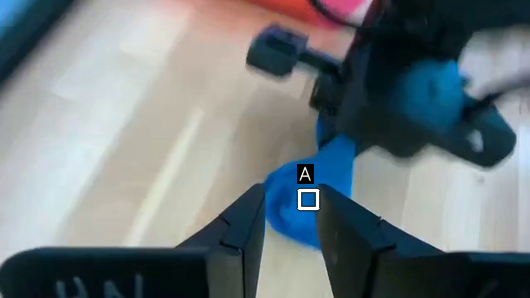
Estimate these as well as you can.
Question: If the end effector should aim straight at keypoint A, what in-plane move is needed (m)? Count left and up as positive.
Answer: -0.022, -0.052

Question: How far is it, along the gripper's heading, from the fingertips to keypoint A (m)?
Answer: 0.091

